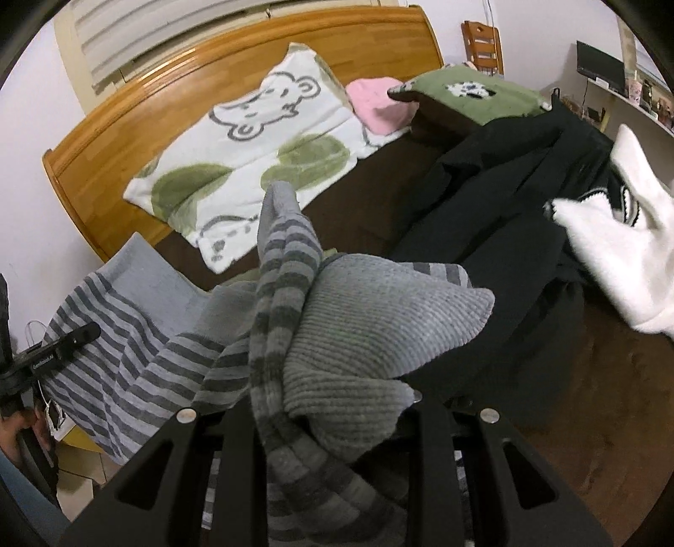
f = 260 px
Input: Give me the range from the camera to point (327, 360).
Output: 0.070 meters
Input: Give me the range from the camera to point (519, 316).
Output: 0.227 meters
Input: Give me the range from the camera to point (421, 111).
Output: 0.528 meters
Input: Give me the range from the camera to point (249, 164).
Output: 0.556 meters
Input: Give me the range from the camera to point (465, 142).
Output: 0.390 meters
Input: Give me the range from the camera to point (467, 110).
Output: 0.431 meters
